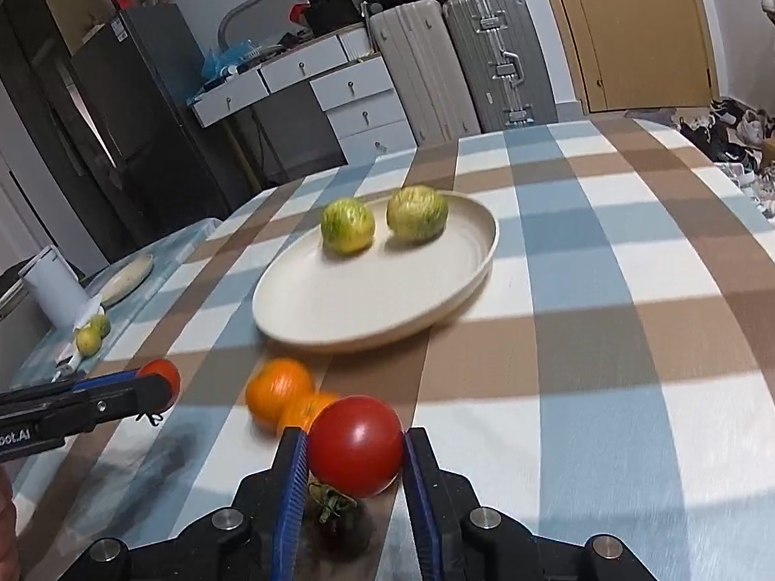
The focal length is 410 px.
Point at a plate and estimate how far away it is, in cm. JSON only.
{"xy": [313, 299], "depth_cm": 33.4}
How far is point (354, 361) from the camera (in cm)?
26.8
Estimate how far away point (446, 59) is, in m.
1.461
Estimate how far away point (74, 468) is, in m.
0.303
